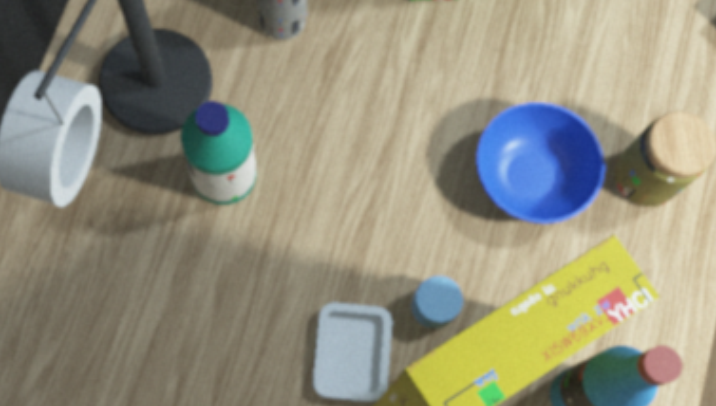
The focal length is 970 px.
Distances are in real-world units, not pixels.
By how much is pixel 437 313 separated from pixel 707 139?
0.31 meters

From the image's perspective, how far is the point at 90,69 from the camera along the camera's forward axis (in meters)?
1.06

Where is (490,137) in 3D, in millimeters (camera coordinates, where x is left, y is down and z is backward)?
(-140, -69, -1039)

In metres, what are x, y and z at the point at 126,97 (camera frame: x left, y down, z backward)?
(0.249, -0.113, -1.039)

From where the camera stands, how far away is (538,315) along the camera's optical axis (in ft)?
2.30

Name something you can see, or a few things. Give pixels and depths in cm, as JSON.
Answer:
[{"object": "bottle", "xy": [612, 384], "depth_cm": 83.0}, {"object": "box", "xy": [511, 346], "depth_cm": 69.2}]

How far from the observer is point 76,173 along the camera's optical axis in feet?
2.85

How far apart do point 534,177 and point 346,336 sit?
267mm

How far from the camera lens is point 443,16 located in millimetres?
1109

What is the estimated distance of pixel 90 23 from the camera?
42.41 inches

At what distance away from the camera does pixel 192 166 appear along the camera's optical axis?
932mm

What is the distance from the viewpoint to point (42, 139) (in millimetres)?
784

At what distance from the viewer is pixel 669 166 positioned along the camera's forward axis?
3.140 ft
